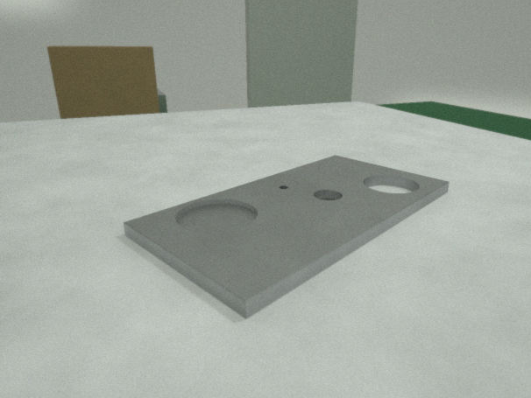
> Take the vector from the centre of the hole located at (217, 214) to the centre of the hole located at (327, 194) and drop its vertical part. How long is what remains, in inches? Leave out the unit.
3
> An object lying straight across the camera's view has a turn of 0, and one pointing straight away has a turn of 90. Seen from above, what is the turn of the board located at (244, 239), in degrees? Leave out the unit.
44
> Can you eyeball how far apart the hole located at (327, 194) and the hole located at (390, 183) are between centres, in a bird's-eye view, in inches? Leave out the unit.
2
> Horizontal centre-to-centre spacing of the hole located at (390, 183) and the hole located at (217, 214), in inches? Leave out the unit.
5
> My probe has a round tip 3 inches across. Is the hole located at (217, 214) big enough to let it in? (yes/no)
no
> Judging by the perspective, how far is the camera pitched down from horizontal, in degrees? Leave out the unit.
22
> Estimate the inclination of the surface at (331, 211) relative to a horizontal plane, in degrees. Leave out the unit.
0
